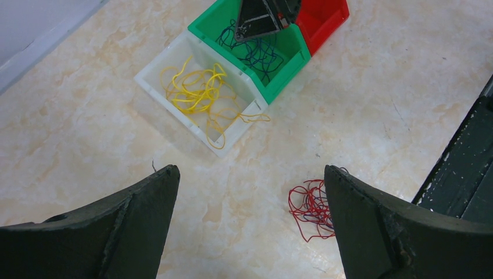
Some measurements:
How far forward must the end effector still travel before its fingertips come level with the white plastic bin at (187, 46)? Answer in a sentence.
Measured along the approach axis, the fingertips are short of the white plastic bin at (187, 46) by 31.2 centimeters.
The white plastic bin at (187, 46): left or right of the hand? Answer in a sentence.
The white plastic bin at (187, 46) lies to the gripper's left.
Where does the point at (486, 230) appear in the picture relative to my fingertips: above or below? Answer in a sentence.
The point at (486, 230) appears below the fingertips in the picture.
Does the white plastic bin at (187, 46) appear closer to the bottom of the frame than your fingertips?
No.
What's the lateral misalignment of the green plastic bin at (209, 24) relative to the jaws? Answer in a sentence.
The lateral move that lines the hand up with the green plastic bin at (209, 24) is 7.3 centimeters left.
